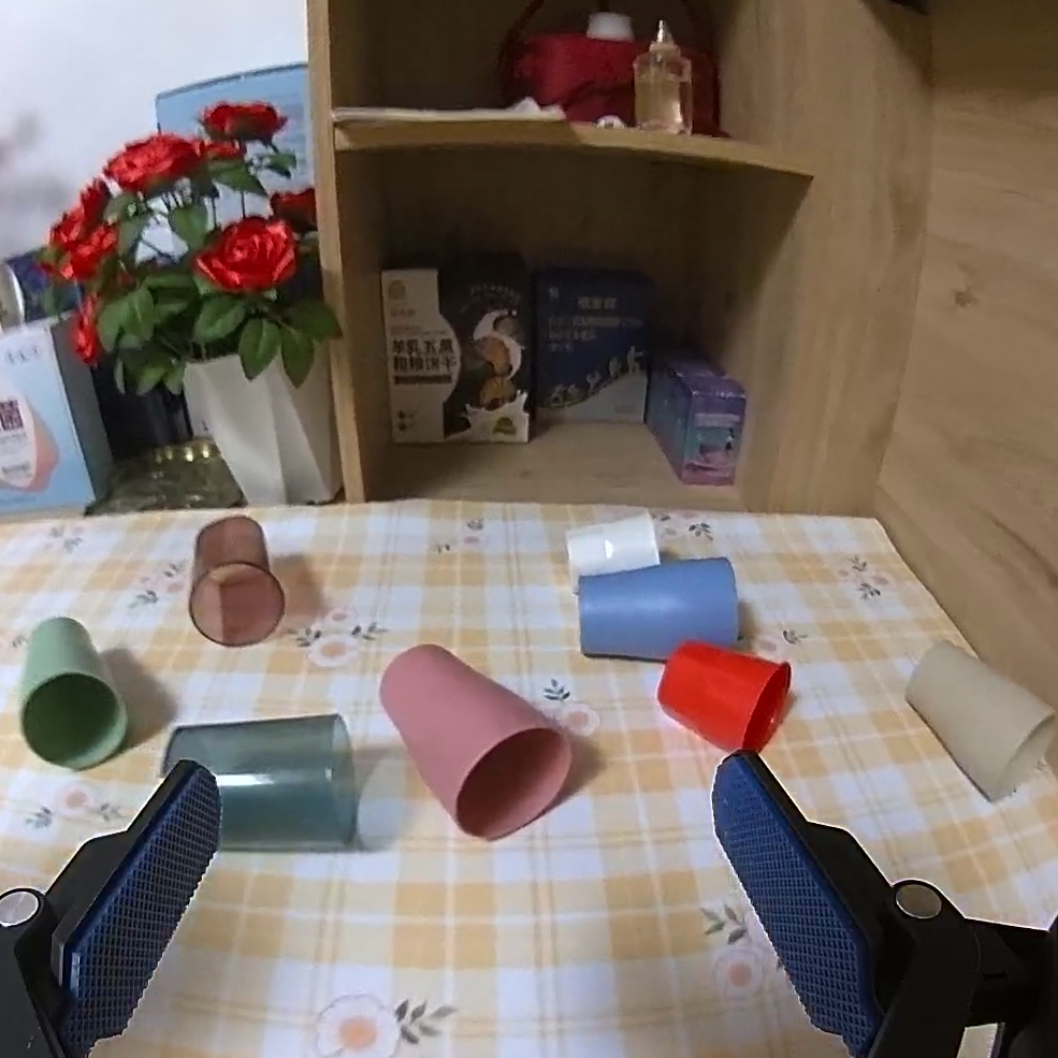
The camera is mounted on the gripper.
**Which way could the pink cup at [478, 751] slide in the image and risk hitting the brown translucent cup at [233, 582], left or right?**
Left.

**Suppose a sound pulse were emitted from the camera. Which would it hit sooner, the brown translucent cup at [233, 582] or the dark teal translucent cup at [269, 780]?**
The dark teal translucent cup.

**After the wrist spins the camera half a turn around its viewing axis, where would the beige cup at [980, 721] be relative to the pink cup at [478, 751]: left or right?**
Left.

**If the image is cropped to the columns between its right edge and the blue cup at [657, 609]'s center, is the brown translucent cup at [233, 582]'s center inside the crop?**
No.

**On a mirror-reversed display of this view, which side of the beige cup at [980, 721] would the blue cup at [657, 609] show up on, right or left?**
Right.

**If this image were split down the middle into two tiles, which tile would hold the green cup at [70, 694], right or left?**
Left.

